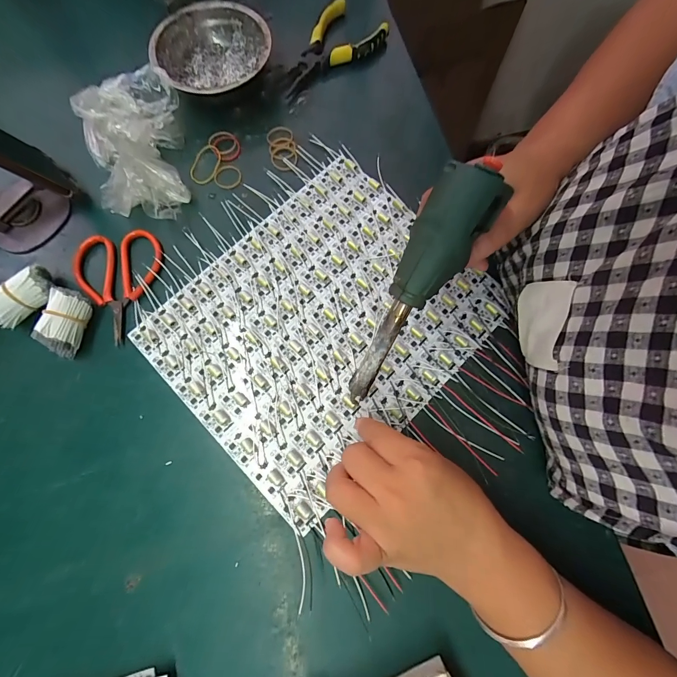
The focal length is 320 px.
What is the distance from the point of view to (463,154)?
963mm

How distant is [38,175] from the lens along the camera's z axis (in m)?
0.293

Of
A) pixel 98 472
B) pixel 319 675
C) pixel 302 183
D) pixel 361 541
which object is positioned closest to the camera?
pixel 361 541

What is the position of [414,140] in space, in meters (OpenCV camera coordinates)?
(0.082, -0.214, 0.348)

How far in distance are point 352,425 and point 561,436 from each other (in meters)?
0.153

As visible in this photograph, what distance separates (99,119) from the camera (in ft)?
1.067

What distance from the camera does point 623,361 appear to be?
17.6cm

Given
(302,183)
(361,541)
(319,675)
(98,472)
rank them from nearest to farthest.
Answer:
(361,541) < (319,675) < (98,472) < (302,183)

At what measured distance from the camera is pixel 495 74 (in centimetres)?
77.2

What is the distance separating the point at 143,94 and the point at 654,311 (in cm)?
46.2

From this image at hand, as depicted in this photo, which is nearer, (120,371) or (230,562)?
(230,562)

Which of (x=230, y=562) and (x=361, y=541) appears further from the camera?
(x=230, y=562)

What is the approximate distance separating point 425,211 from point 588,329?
120 millimetres

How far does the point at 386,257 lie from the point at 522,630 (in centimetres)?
29.1

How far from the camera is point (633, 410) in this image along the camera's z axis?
0.552ft

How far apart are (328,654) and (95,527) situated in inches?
8.35

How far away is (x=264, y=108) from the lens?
0.372m

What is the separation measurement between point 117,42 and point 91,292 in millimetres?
495

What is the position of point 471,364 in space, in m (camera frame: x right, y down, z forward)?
(0.122, 0.024, 0.297)

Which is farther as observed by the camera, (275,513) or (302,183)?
(302,183)

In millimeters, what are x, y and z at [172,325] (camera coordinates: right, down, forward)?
(-158, -12, 307)

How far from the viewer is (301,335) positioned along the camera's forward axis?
0.305 metres

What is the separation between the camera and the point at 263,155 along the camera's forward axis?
1.154 feet
